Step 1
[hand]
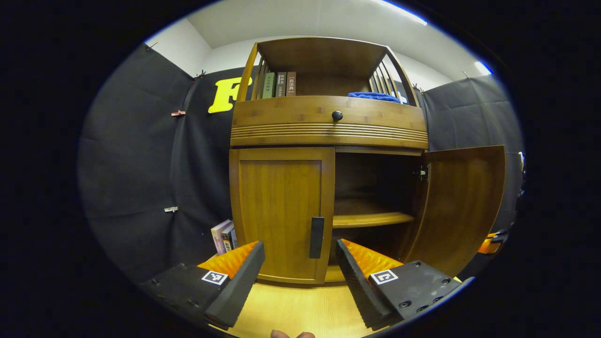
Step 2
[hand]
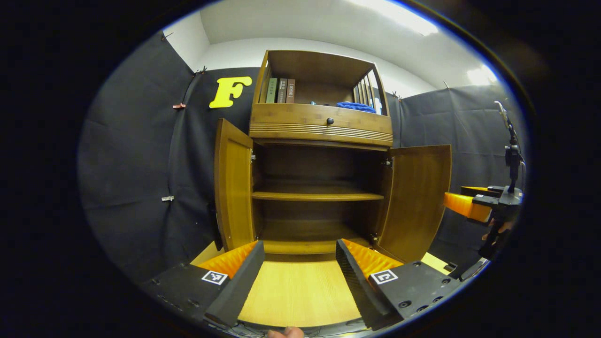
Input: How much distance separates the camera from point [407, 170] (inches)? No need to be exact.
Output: Along the camera's viewing axis, point [407, 170] is 17in out.
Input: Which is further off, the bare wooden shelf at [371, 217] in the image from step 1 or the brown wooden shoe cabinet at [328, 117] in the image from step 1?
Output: In terms of distance to the camera, between the bare wooden shelf at [371, 217] in the image from step 1 and the brown wooden shoe cabinet at [328, 117] in the image from step 1 the larger belongs to the bare wooden shelf.
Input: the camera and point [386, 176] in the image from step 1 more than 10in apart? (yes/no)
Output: Yes.
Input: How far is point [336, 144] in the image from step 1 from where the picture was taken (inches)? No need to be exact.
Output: The depth of point [336, 144] in the image from step 1 is 14in.
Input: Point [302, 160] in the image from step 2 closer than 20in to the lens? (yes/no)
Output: No.
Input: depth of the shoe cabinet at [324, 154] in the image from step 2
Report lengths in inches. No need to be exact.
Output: The camera sees the shoe cabinet at [324, 154] in the image from step 2 at a depth of 34in.
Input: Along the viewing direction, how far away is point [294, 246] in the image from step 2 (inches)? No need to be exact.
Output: Seen from the camera, point [294, 246] in the image from step 2 lies at a depth of 25in.
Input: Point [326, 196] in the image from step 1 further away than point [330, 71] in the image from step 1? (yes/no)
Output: No.
